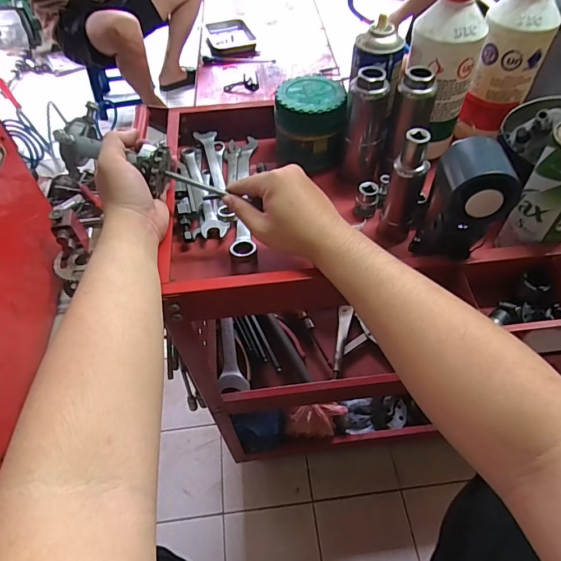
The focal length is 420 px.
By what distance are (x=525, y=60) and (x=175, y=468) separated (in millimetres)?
1048

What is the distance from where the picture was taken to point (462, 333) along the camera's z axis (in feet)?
1.040

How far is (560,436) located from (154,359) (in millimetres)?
286

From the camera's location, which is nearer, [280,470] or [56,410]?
[56,410]

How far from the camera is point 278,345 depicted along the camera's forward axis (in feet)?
2.451

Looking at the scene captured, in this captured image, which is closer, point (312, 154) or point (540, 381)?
point (540, 381)

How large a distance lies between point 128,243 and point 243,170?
0.276 m

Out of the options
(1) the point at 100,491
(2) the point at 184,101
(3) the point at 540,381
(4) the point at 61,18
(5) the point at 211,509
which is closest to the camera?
(1) the point at 100,491

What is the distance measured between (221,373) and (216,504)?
1.404 feet

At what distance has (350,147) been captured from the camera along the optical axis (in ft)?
1.884

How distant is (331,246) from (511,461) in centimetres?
22.4

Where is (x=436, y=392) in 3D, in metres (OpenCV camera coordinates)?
(0.120, 0.087, 0.321)

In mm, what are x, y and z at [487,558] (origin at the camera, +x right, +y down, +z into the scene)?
(218, 294, 442)

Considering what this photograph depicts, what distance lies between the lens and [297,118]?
57.2 cm

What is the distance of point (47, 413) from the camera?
254 millimetres

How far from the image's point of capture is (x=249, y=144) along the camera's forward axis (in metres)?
0.669

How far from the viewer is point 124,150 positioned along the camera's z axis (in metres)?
0.442

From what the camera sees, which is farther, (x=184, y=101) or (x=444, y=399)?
(x=184, y=101)

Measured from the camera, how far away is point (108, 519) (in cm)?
22.7

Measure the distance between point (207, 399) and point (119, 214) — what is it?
1.120 ft

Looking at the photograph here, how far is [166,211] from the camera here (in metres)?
0.484

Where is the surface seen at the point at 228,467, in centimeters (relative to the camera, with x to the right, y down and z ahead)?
(-12.5, 44.8, 100.4)

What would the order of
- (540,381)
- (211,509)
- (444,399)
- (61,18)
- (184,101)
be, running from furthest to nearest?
(184,101) → (61,18) → (211,509) → (444,399) → (540,381)
